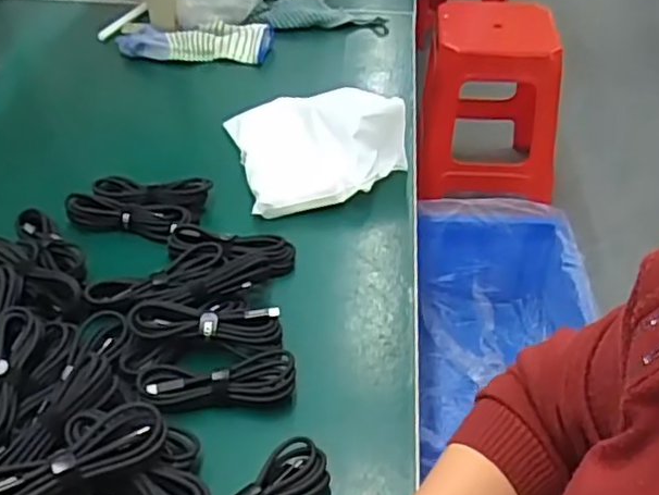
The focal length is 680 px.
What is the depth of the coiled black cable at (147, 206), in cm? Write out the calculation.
Edges: (65, 206), (204, 210)
Actual span: about 13.1 cm
Span in pixels = sqrt((204 - 65)^2 + (210 - 206)^2) = 139 px
Depth = focal length * actual span / span in pixels = 680 * 13.1 / 139 = 64.1 cm
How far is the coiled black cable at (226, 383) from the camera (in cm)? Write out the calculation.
Edges: (139, 393), (296, 375)
Actual span: about 11.6 cm
Span in pixels = sqrt((296 - 139)^2 + (393 - 375)^2) = 158 px
Depth = focal length * actual span / span in pixels = 680 * 11.6 / 158 = 49.9 cm
